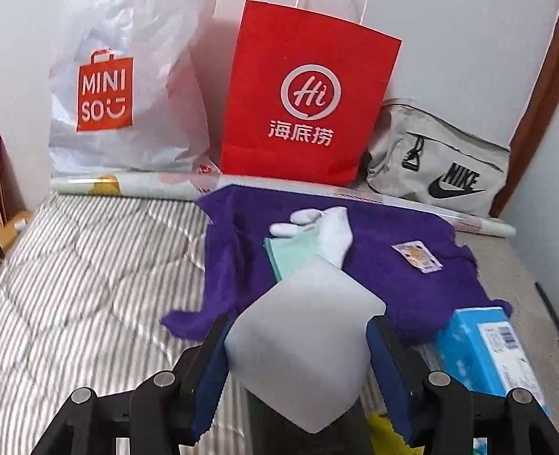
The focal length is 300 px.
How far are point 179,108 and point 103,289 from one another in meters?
0.238

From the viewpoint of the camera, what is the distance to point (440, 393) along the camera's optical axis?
62mm

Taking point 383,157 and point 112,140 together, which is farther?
point 383,157

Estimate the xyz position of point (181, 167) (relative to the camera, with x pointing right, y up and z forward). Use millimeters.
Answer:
(-139, 85, 399)

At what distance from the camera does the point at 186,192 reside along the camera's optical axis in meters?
0.382

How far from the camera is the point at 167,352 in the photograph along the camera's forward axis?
9.24 inches

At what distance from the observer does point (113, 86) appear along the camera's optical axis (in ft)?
0.952

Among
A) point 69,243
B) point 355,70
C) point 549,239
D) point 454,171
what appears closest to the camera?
point 69,243

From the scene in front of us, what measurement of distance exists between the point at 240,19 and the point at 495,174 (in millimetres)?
571

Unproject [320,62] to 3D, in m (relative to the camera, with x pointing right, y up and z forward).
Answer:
(0.052, 0.229, 0.361)

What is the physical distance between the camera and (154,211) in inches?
14.75

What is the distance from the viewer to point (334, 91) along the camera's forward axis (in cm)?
39.0

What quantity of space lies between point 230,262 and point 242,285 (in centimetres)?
2.5

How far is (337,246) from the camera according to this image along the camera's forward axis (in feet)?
1.075

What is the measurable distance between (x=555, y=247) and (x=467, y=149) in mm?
371

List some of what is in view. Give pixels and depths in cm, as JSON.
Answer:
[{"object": "blue box", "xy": [484, 350], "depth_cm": 22.2}, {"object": "white foam block", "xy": [306, 341], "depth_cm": 10.9}, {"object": "white plastic bag", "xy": [133, 71], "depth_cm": 28.6}, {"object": "red paper bag", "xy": [306, 95], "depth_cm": 39.2}]

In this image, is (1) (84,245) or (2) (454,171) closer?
(1) (84,245)

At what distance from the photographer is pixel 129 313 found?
25.5 cm
